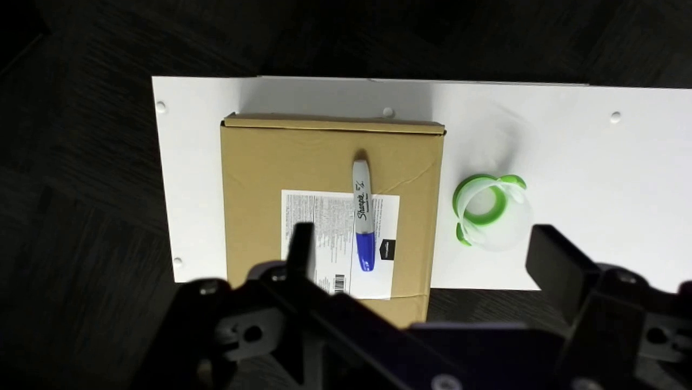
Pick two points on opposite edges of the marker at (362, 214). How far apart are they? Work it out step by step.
Real size ≈ 13.4 cm
Edges: (359, 159), (367, 271)
Size in pixels = √((367 − 359)² + (271 − 159)²) = 112 px
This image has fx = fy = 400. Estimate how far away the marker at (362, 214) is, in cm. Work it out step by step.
Depth = focal length × real size ÷ size in pixels = 400 × 13.4 ÷ 112 = 47.9 cm
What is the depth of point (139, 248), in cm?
123.5
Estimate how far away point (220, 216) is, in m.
0.56
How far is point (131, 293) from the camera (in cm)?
128.1
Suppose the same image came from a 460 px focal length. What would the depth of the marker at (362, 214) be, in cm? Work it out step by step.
Depth = focal length × real size ÷ size in pixels = 460 × 13.4 ÷ 112 = 55.0 cm
